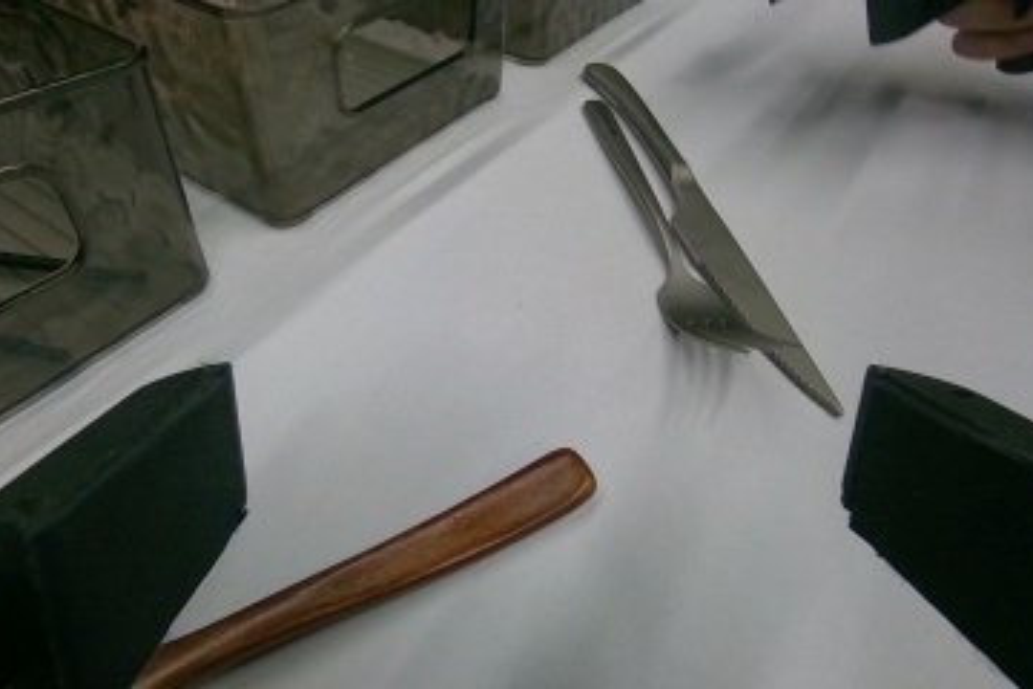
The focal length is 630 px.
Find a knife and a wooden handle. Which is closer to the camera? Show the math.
Knife: pixel (713, 251), depth ≈ 23.5 cm
Wooden handle: pixel (540, 495), depth ≈ 16.0 cm
Comparison: 16.0 < 23.5
Answer: wooden handle
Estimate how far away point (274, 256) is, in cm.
22.2
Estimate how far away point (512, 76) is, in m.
0.328
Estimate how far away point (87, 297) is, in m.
0.173
